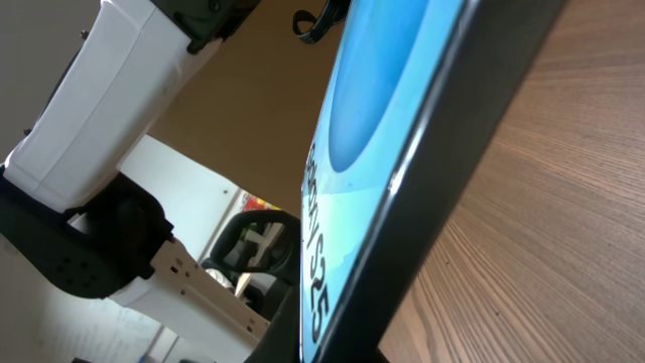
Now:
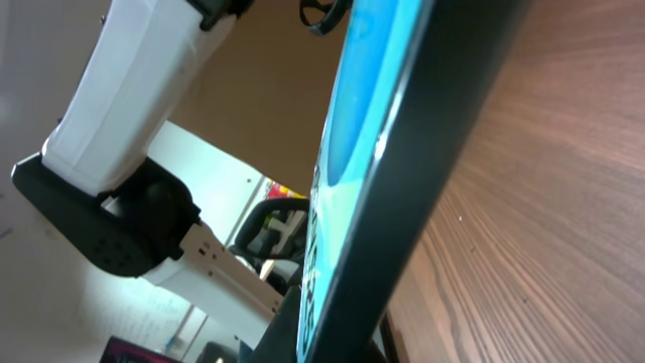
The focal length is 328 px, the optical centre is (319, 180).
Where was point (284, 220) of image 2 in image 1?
[261, 232]
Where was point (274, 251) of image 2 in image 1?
[251, 264]
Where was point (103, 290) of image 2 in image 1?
[67, 308]
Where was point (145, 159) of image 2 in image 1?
[117, 175]
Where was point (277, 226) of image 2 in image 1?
[254, 238]
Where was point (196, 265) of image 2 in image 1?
[167, 284]
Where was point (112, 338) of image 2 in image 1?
[76, 359]
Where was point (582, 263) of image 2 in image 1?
[549, 276]
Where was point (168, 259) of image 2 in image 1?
[138, 279]
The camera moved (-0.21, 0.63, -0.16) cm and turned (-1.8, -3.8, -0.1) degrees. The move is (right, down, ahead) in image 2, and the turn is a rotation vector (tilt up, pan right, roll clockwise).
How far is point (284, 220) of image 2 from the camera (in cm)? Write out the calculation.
Same point in image 1: (261, 232)
Lens distortion: small
Without the rotation = (261, 232) rotated by (1.8, 3.8, 0.1) degrees = (283, 221)
Shift in x = 283 - 284 = -1 px, too small to triangulate
Depth by eye ≈ 230.4 cm
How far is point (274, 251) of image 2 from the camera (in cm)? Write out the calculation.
Same point in image 1: (251, 264)
Lens distortion: small
Without the rotation = (251, 264) rotated by (1.8, 3.8, 0.1) degrees = (274, 252)
Shift in y = 252 - 251 = 1 px, too small to triangulate
Depth by eye ≈ 208.8 cm
